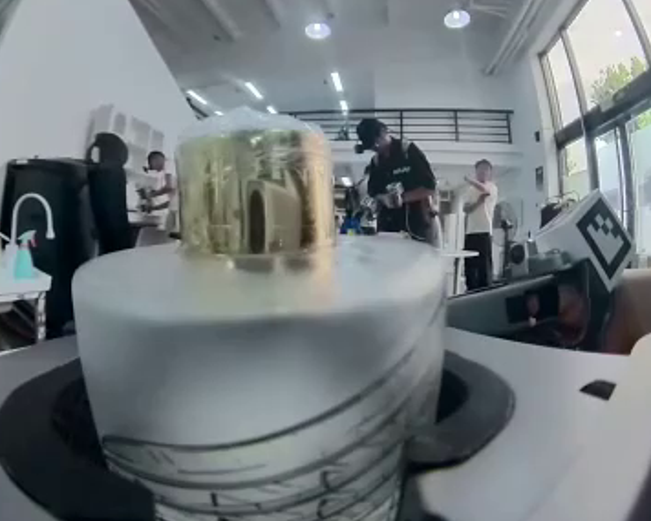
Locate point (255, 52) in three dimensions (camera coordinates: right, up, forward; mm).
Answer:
(-1638, 5326, 5554)

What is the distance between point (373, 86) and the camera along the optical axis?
5754 millimetres

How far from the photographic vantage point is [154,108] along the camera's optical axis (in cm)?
285.3

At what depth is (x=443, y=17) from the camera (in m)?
4.633

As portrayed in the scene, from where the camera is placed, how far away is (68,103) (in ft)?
5.012

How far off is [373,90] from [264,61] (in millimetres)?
2944

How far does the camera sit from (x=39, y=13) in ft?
2.238

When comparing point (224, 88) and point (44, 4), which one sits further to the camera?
point (224, 88)

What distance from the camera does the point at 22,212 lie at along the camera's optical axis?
876mm

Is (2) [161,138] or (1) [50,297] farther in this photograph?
(2) [161,138]

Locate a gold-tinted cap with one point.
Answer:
[256, 194]

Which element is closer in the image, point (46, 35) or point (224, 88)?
point (46, 35)

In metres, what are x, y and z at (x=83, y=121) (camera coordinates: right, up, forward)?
(-2.409, 1.275, 1.821)

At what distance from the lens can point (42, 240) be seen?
3.235ft

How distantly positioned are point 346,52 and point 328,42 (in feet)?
1.726

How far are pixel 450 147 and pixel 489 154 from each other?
89.4cm

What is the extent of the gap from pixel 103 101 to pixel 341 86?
541.9 centimetres

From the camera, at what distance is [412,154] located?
6.313ft
